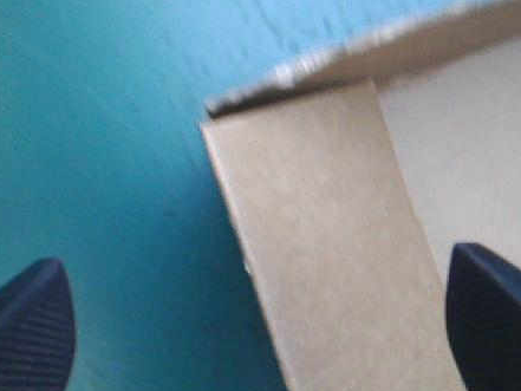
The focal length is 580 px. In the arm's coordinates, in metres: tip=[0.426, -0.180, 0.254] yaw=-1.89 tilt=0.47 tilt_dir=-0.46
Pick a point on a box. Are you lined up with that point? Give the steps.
Box: pixel (476, 122)
Spot straight below the gripper: (235, 239)
Offset right in the picture ≈ 0.117 m
Offset up in the picture ≈ 0.052 m
Picture right, in the arm's axes = (cos(yaw), sin(yaw)) = (cos(-1.89), sin(-1.89)) = (-0.314, -0.949)
Picture up, in the arm's axes = (-sin(yaw), cos(yaw)) = (0.949, -0.314)
Move = offset right × picture right + offset up × picture up = 0.117 × (-0.314, -0.949) + 0.052 × (0.949, -0.314) = (0.013, -0.127) m
Target = tip + move = (0.426, -0.180) + (0.013, -0.127) = (0.439, -0.307) m
Length of the move = √(0.013² + (-0.127)²) = 0.128 m
Lined up (within 0.02 m)? 0.128 ≥ 0.02, so no
